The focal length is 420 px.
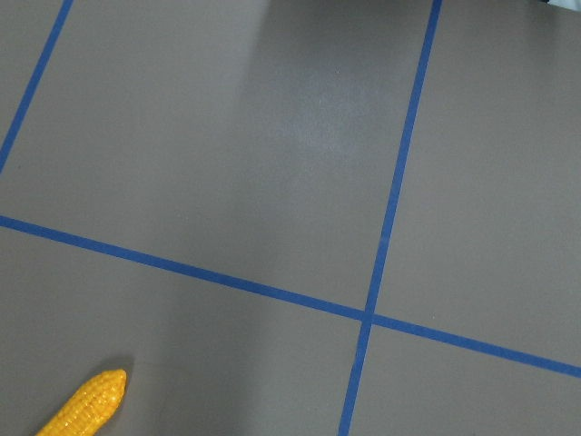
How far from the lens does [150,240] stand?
421 millimetres

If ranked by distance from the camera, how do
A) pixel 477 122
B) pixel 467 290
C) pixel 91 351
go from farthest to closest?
pixel 477 122, pixel 467 290, pixel 91 351

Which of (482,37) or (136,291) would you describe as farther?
(482,37)

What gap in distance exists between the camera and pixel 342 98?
18.08 inches

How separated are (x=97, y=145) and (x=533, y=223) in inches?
18.36

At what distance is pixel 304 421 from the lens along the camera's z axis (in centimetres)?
39.8

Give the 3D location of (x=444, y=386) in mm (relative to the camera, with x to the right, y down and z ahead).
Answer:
(150, 167, 410)

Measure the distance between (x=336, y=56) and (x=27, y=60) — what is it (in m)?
0.34

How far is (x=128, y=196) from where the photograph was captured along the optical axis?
428 mm

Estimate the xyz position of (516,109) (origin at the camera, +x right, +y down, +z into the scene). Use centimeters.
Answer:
(25.3, -12.0, 46.7)

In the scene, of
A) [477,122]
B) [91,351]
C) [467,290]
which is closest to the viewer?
[91,351]

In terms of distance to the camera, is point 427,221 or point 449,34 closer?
point 427,221

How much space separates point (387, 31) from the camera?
1.563ft

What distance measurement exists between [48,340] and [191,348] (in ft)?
0.45

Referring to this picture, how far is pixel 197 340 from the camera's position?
0.41m

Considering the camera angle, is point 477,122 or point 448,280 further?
point 477,122

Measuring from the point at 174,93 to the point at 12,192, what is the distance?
0.19 m

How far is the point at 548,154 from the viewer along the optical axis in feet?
1.51

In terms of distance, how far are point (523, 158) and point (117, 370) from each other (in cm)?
47.2

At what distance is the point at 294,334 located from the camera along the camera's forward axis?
0.41m

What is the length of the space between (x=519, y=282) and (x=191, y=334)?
33.8 centimetres

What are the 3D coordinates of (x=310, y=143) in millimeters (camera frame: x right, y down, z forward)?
(22, -78, 448)

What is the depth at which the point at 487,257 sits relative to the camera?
435 millimetres
